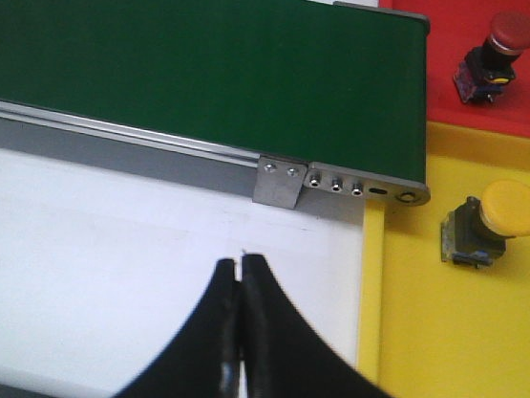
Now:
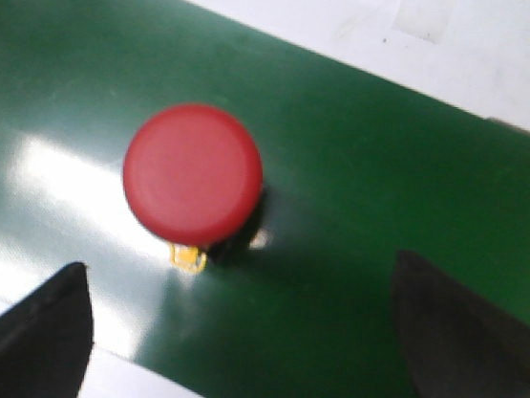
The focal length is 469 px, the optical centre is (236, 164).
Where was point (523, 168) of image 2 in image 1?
[312, 16]
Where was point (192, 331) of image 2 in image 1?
[149, 108]
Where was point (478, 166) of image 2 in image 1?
[290, 18]
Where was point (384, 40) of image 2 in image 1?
hidden
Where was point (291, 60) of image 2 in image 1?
out of view
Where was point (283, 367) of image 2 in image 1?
[204, 116]
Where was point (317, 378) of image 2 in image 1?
[224, 117]
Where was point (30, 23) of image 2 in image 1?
out of view
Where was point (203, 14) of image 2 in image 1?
out of view
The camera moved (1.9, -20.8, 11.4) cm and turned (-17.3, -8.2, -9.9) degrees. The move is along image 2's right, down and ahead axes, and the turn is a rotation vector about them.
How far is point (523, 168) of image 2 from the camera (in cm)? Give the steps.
Same point in image 1: (312, 16)
Lens distortion: small
With the camera's turn undone = (312, 16) rotated by (17.3, 8.2, 9.9) degrees = (445, -146)
Parallax in y = -146 - 168 = -314 px
Pixels from centre = -146 - 164 = -310 px
Depth = (focal length * move down - pixels from centre * move ahead) / parallax = (469 * (-20.8) - (-310) * 11.4) / (-314) = (-9755.2 - (-3534)) / (-314) = -6221.2 / (-314) = 19.8 cm
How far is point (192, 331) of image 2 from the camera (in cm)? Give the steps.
Same point in image 1: (149, 108)
Lens distortion: small
With the camera's turn undone = (149, 108) rotated by (17.3, 8.2, 9.9) degrees = (237, -53)
Parallax in y = -53 - 331 = -384 px
Pixels from centre = -53 - 164 = -217 px
Depth = (focal length * move down - pixels from centre * move ahead) / parallax = (469 * (-20.8) - (-217) * 11.4) / (-384) = (-9755.2 - (-2473.8)) / (-384) = -7281.4 / (-384) = 19.0 cm
